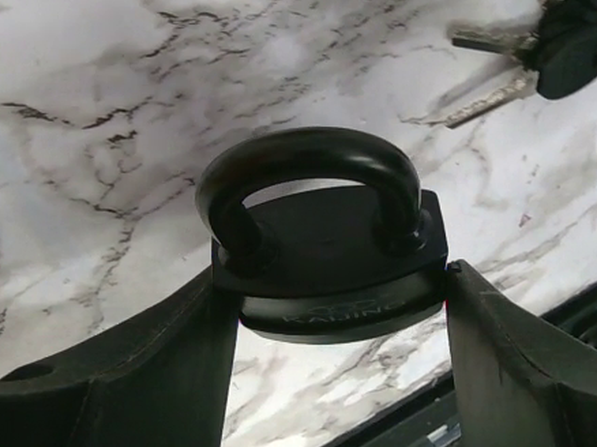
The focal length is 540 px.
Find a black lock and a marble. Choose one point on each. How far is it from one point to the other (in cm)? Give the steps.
Black lock: at (334, 265), depth ≈ 12.0 cm
Marble: at (135, 19), depth ≈ 12.1 cm
Difference in the image plane ≈ 7.2 cm
Depth difference = 12.1 - 12.0 = 0.1 cm
Total distance = √(difference in the image plane² + depth difference²) = √(7.2² + 0.1²) = 7.2 cm
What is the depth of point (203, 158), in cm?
15.1
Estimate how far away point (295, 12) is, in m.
0.139
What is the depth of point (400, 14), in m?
0.156
